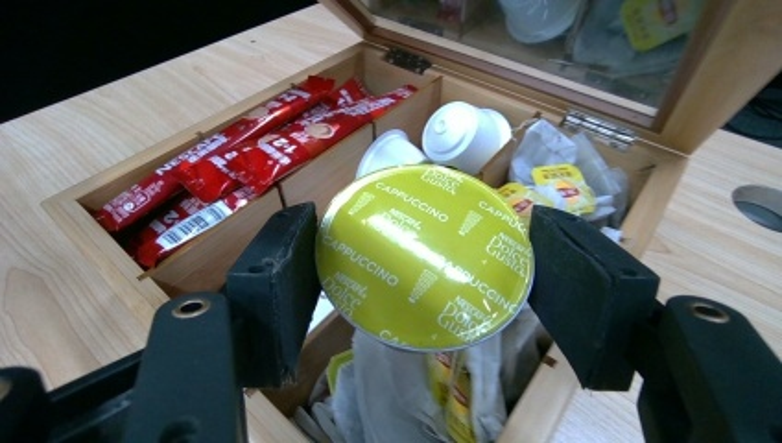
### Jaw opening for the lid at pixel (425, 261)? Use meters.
Approximately 0.046 meters.

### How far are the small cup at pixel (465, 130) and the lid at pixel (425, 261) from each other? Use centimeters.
15.5 centimeters

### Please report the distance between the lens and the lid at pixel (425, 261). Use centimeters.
That's 8.3 centimeters.

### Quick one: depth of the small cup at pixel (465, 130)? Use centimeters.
The depth is 22.2 centimeters.

